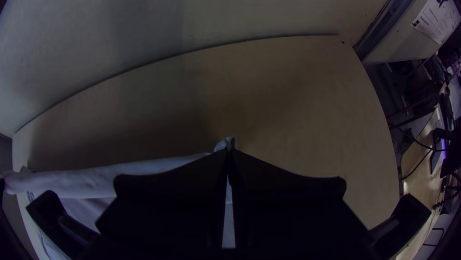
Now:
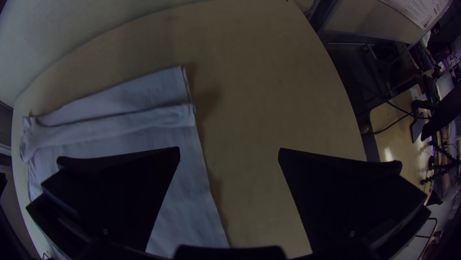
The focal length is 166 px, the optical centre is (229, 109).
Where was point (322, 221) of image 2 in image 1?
on the gripper
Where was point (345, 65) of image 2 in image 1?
hidden
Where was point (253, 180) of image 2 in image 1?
out of view
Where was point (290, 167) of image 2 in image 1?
on the gripper
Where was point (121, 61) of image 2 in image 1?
[129, 144]
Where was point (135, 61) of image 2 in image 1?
[151, 149]
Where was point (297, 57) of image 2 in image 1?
[363, 135]
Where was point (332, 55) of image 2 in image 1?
hidden
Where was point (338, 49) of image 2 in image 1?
hidden
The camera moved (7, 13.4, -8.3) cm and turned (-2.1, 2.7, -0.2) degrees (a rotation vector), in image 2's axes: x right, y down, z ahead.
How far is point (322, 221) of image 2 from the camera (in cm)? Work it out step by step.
In image 1: it moves with the camera, so can't triangulate
Estimated depth ≈ 5.5 cm
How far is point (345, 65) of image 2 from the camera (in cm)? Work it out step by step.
In image 1: hidden, so can't triangulate
Estimated depth ≈ 136.2 cm
